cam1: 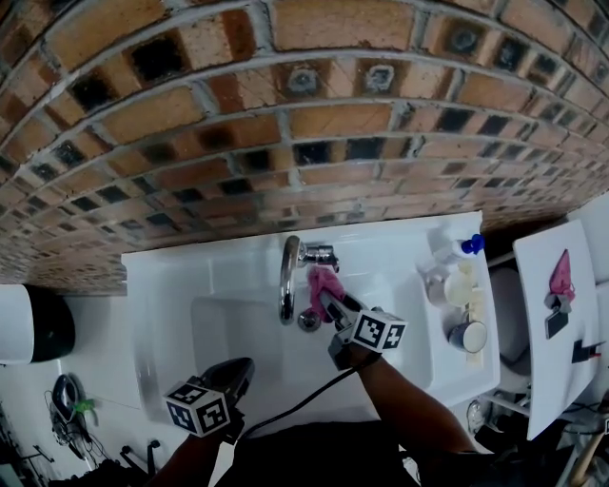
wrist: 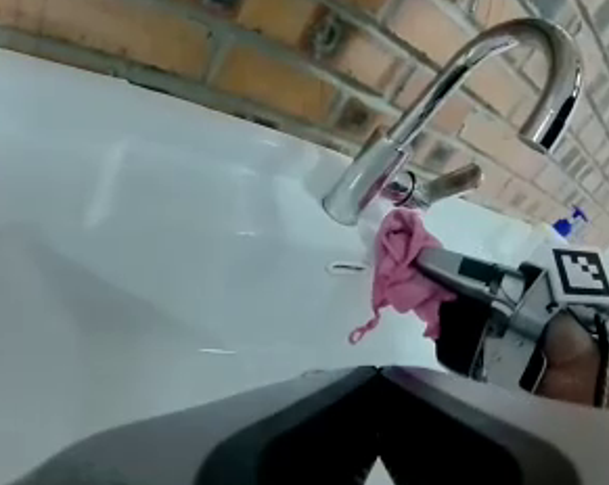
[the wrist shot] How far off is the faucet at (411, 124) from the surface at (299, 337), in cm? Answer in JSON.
{"value_cm": 22.7}
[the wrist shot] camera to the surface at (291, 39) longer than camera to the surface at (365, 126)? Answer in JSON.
{"value": false}
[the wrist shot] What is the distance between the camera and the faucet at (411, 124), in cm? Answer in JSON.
{"value_cm": 26.5}
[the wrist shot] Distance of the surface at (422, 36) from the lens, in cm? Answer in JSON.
{"value_cm": 26.3}
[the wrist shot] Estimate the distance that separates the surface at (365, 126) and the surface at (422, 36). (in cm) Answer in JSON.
{"value_cm": 11.9}
